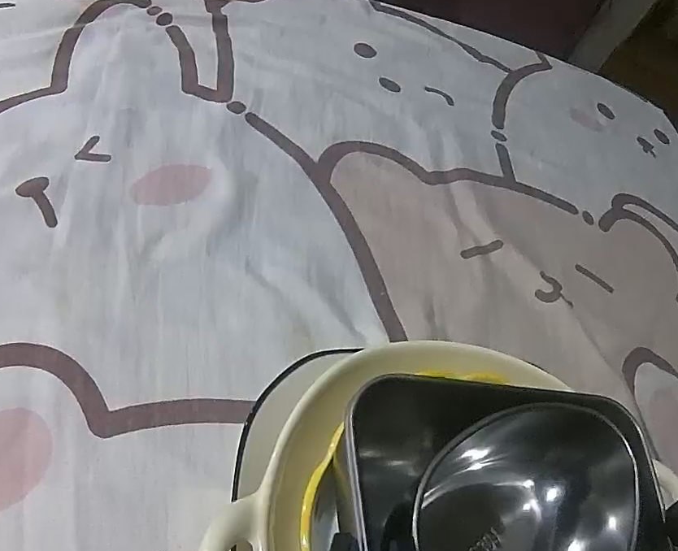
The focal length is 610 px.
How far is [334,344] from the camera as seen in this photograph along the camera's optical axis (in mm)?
314

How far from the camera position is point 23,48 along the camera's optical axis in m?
0.378

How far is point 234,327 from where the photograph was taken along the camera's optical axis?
11.88 inches

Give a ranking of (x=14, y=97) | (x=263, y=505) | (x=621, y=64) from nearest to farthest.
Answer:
1. (x=263, y=505)
2. (x=14, y=97)
3. (x=621, y=64)

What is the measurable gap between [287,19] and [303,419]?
38.6 centimetres

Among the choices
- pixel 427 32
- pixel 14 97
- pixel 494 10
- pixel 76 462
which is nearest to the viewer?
pixel 76 462

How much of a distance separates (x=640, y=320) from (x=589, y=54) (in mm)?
2304

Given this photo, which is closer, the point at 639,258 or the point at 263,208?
the point at 263,208

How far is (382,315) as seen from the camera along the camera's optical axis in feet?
1.100

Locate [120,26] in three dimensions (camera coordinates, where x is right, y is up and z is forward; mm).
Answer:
(-165, 197, 418)

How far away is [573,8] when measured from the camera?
76.46 inches

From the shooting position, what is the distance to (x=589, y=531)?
170mm

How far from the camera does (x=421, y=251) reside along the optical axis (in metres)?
0.375

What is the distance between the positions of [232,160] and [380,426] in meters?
0.238

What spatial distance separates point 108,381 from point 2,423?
54 millimetres

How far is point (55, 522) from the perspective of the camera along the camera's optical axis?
0.219 metres

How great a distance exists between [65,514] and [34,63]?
0.307 m

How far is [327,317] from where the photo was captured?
12.71 inches

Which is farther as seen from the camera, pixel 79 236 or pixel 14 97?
pixel 14 97

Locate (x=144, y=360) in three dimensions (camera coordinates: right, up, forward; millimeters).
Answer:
(-92, -37, 275)

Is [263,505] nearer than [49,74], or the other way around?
[263,505]

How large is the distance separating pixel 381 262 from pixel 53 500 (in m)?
0.222

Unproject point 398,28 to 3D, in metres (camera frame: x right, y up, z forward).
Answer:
(0.051, 0.234, 0.536)
